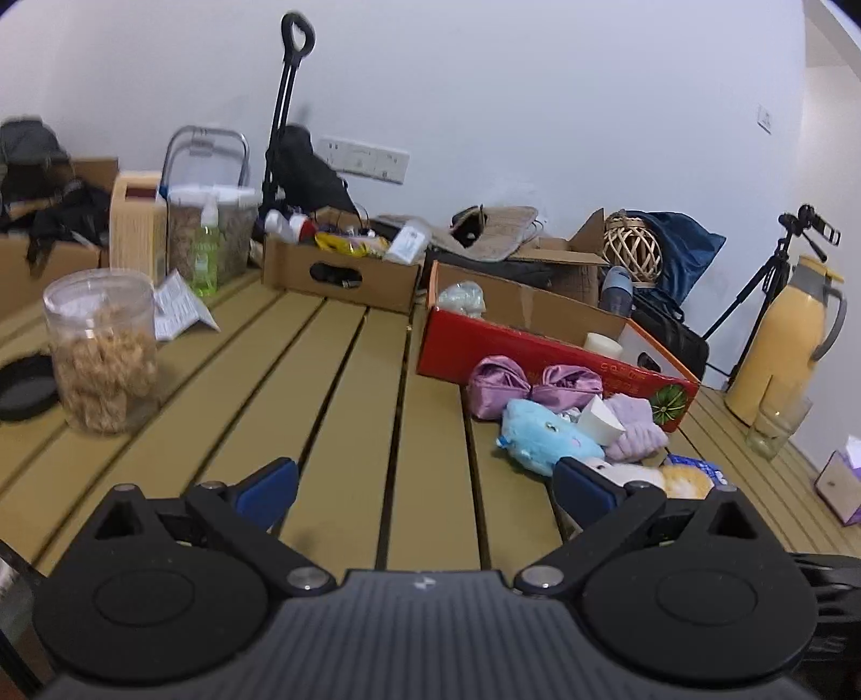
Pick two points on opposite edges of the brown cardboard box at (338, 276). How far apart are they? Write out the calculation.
Actual size ≈ 6.1 cm
Endpoints: (334, 298), (343, 254)
Size in the image = √((343 - 334)² + (298 - 254)²) = 45 px
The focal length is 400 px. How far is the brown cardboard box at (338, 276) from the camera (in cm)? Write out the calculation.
Depth = focal length × actual size / size in the image = 400 × 6.1 / 45 = 54.2 cm
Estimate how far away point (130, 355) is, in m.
0.212
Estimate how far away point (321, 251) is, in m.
0.501
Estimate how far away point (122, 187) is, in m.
0.354
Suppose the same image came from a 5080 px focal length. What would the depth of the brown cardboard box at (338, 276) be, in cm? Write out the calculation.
Depth = focal length × actual size / size in the image = 5080 × 6.1 / 45 = 688.6 cm
